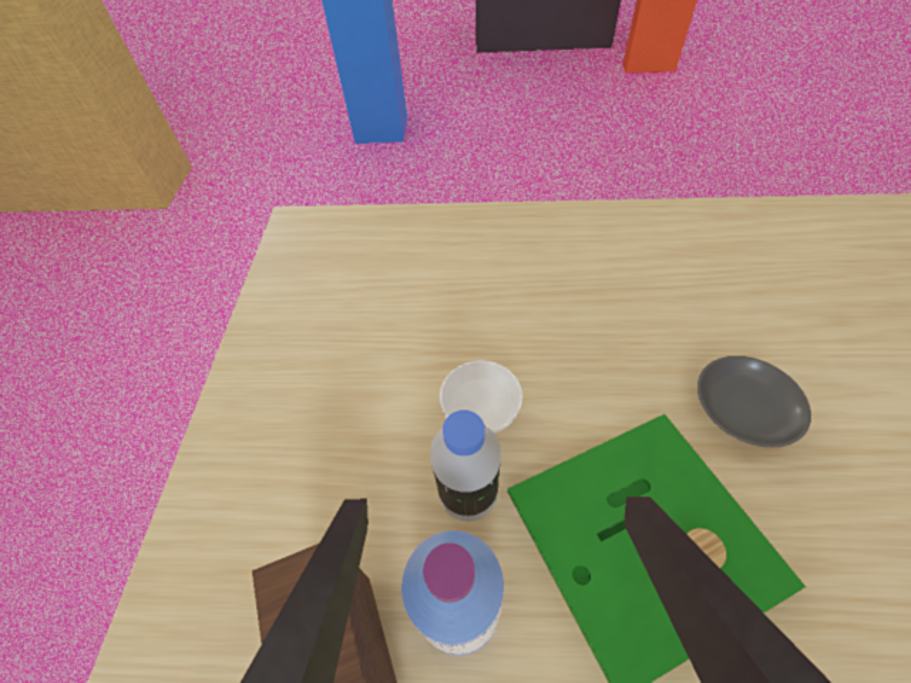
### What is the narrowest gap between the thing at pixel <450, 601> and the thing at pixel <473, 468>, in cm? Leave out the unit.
3.3

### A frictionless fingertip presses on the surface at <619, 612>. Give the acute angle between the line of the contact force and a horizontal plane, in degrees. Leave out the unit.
90

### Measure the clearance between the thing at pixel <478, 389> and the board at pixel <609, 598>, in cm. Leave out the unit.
4.9

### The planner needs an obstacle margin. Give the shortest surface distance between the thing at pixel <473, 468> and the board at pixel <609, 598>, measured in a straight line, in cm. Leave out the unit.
0.8

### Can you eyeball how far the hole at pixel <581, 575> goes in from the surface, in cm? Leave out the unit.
0.5

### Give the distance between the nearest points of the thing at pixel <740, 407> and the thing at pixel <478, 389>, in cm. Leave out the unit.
16.9

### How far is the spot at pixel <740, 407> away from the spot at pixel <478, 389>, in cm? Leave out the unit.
25.6

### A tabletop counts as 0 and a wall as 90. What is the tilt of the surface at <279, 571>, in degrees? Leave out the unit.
0

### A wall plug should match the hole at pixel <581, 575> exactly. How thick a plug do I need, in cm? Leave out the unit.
1.5

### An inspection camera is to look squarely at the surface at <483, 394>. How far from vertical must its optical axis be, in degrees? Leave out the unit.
0

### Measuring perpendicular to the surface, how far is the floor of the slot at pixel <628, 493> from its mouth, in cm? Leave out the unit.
0.6

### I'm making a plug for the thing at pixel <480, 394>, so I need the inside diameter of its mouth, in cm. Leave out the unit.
7.6

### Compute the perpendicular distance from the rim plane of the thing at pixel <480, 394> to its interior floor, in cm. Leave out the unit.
2.0

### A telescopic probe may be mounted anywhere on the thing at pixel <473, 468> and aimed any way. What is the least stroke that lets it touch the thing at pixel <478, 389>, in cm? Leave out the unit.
1.9

